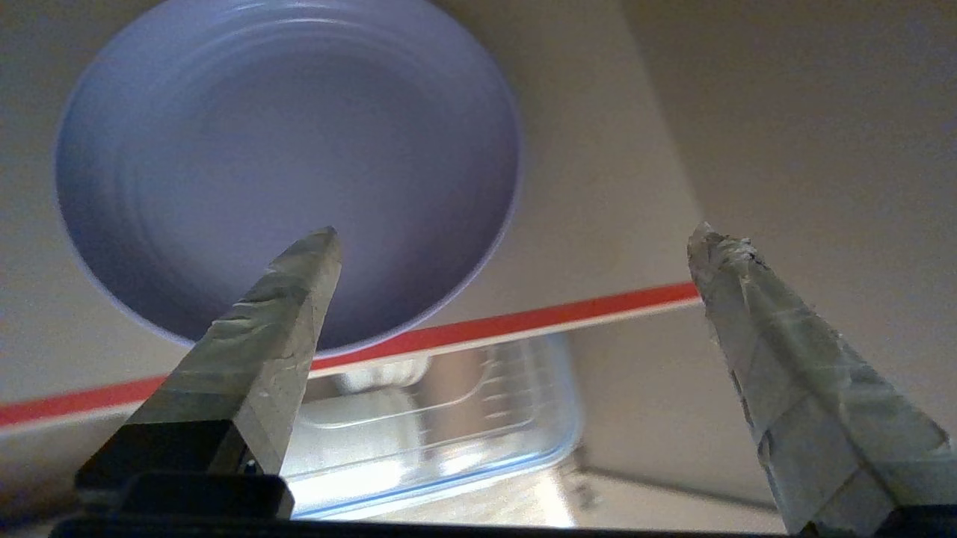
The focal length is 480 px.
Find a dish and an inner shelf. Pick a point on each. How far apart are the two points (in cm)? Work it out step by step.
Dish: at (287, 164), depth ≈ 23.7 cm
Inner shelf: at (598, 217), depth ≈ 24.4 cm
Gap in the image plane ≈ 15.8 cm
Depth gap = 24.4 − 23.7 = 0.7 cm
Total distance = √(gap in the image plane² + depth gap²) = √(15.8² + 0.7²) = 15.8 cm
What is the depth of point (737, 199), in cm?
22.1
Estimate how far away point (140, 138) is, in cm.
22.5
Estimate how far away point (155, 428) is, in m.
0.07
